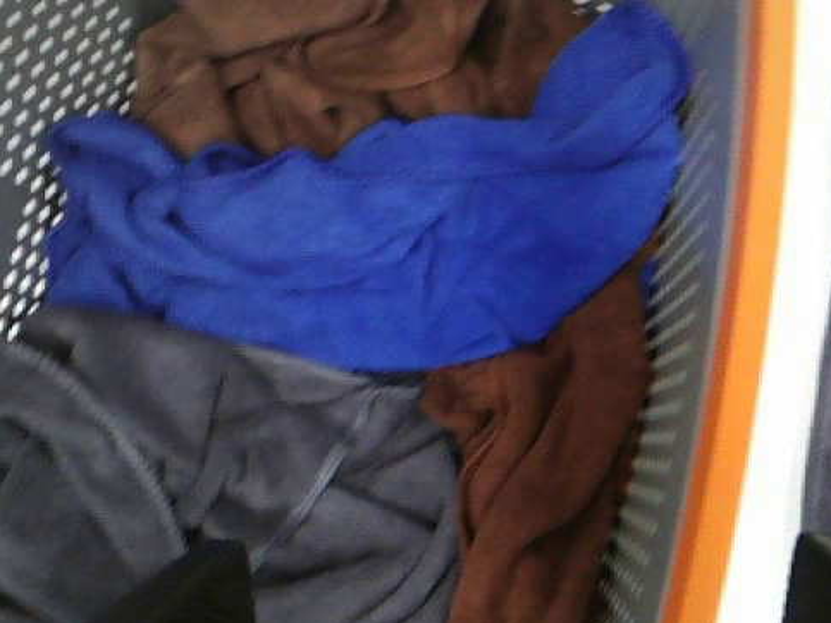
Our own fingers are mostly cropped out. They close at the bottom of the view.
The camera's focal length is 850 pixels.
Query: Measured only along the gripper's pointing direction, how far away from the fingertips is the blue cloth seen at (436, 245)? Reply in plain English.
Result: The blue cloth seen at (436, 245) is 26.3 centimeters ahead.
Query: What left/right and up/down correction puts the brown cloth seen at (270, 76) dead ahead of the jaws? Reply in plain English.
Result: 9.9 centimeters to the left and 6.2 centimeters up should do it.
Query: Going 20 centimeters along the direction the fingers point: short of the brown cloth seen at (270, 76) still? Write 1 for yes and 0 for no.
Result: 1
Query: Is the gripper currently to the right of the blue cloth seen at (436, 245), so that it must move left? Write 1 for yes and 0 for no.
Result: 1
